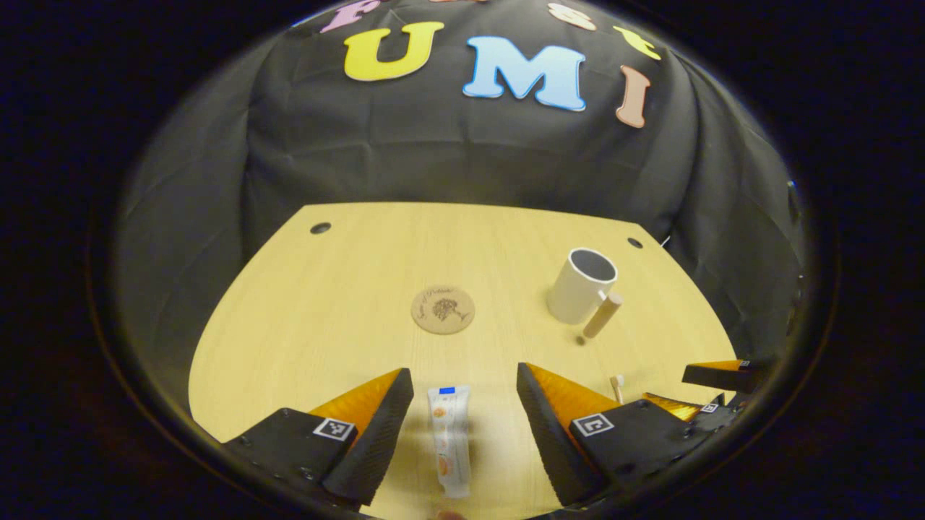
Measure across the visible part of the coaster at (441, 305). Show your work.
Real size: about 9.1 cm
Edge pixels: (411, 309), (474, 309)
Apparent size = 474 - 411 = 63 px
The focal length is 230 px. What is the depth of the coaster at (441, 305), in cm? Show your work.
Depth = focal length * real size / apparent size = 230 * 9.1 / 63 = 33.2 cm
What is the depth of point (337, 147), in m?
0.623
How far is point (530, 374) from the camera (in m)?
0.128
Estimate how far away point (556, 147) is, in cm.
66.7
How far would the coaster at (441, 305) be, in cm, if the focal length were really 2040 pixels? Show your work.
Depth = focal length * real size / apparent size = 2040 * 9.1 / 63 = 294.7 cm
